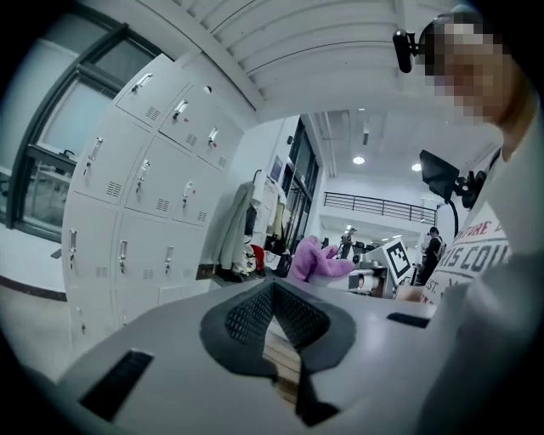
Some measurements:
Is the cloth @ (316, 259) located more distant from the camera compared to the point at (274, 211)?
No
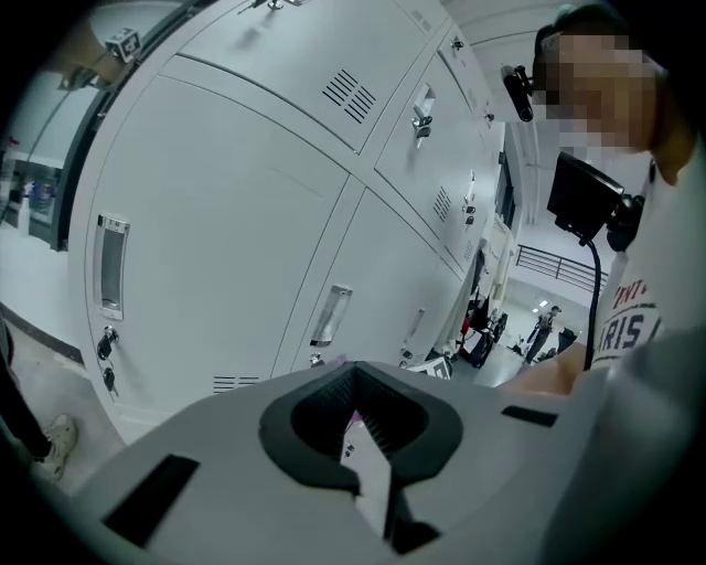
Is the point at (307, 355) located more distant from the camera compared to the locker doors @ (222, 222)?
Yes
